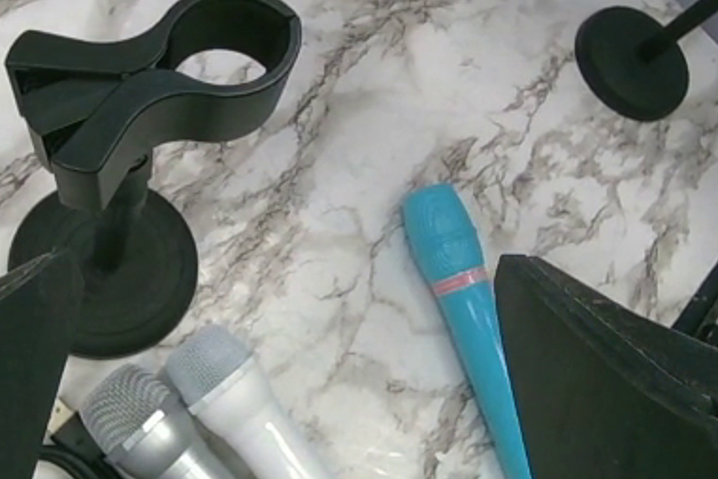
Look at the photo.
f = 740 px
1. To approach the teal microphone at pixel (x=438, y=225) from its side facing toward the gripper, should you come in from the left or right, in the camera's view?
Left
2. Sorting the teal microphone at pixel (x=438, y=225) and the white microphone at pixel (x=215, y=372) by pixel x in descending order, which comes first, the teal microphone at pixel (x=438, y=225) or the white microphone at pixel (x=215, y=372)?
The teal microphone
